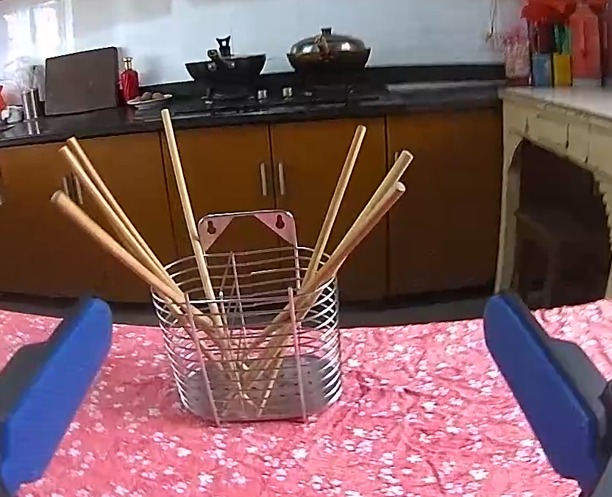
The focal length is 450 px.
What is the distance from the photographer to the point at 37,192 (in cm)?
153.0

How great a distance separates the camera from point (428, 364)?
0.43 metres

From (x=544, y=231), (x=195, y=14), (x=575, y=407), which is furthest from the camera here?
(x=195, y=14)

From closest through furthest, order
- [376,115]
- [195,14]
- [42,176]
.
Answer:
[376,115]
[42,176]
[195,14]

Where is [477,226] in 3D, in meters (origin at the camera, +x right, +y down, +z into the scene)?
(0.603, -0.065, 1.522)

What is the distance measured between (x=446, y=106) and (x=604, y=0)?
3.315ft

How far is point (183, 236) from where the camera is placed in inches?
61.98

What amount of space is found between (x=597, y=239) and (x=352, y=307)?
2.997 ft

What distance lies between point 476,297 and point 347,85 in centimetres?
95.5

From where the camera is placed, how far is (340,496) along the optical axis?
0.30 meters

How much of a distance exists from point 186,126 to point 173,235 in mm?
397

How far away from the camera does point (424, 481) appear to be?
0.30 metres

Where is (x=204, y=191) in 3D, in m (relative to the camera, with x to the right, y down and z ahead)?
(-0.343, -0.189, 1.500)

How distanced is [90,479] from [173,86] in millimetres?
1882

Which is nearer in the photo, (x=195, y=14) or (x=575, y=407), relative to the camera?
(x=575, y=407)

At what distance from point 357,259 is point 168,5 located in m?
1.39

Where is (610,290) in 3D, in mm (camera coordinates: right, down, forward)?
(605, 110, 755)

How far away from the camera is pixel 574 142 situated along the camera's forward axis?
855 millimetres

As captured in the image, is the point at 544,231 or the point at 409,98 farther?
the point at 409,98

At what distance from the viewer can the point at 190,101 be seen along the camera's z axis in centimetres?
169.9

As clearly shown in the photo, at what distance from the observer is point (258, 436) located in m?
0.36

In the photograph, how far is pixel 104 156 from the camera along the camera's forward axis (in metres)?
1.46

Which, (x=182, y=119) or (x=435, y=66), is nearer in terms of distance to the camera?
(x=182, y=119)
